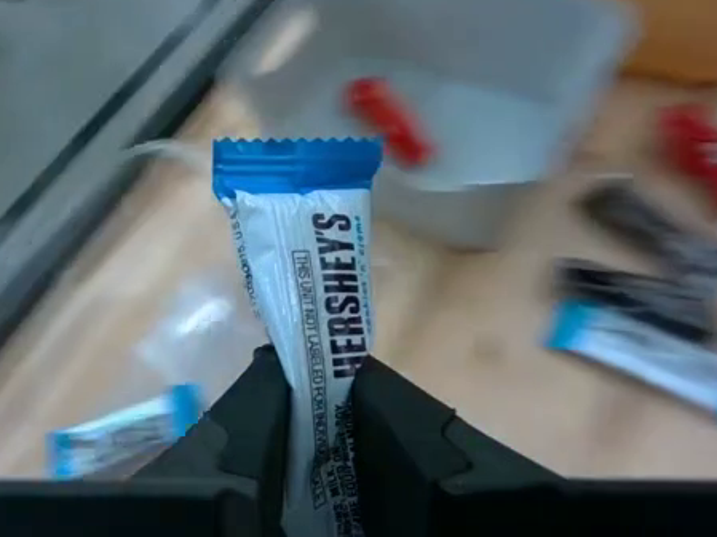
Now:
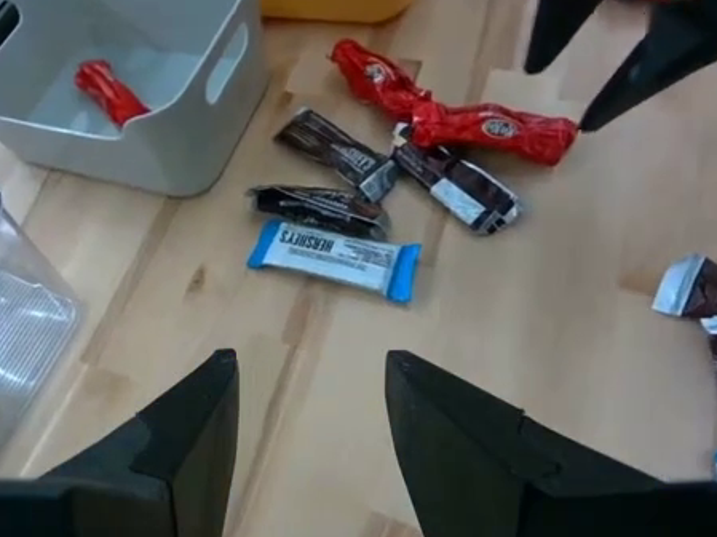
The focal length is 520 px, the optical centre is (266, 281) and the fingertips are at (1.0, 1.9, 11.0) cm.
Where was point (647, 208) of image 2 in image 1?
out of view
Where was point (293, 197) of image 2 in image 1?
[609, 283]
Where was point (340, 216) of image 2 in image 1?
[670, 317]
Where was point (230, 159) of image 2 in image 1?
[522, 218]
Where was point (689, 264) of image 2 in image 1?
out of view
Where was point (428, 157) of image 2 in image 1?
out of view
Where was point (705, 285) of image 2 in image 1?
out of view
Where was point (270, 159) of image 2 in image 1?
[566, 225]
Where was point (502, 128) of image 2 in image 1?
out of view
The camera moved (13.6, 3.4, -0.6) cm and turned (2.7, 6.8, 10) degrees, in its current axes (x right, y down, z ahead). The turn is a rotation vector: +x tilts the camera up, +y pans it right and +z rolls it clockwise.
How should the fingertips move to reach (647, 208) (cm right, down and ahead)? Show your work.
In image 1: out of view, so can't triangulate
Depth ≈ 27.3 cm
Right of the camera ≈ 20.3 cm
Down from the camera ≈ -3.9 cm
From the fingertips = (right, down, depth) − fingertips = (20.3, -3.9, 27.3) − (1.0, 1.9, 11.0) = (19.3, -5.8, 16.3) cm
Between the fingers? no
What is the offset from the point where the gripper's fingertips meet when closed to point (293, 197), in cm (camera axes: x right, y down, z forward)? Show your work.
In image 1: (609, 283)
Lens distortion: small
Corrected for the turn = (609, 283) rotated by (-2.7, -6.8, -10) degrees = (524, 256)
Shift in x = 524 − 293 = 231 px
Pixels from centre = 524 − 266 = 258 px
Depth = (focal length × move right − pixels from centre × move ahead) / shift = (520 × 13.6 − 258 × (-0.6)) / 231 = (7072 − (-154.8)) / 231 = 7226.8 / 231 = 31.3 cm
Right of the camera = (x − centre x) × depth / focal length = (293 − 266) × 31.3 / 520 = 1.6 cm
Down from the camera = (y − centre y) × depth / focal length = (197 − 281) × 31.3 / 520 = -5.1 cm
From the fingertips = (right, down, depth) − fingertips = (1.6, -5.1, 31.3) − (1.0, 1.9, 11.0) = (0.6, -7.0, 20.3) cm
Between the fingers? no
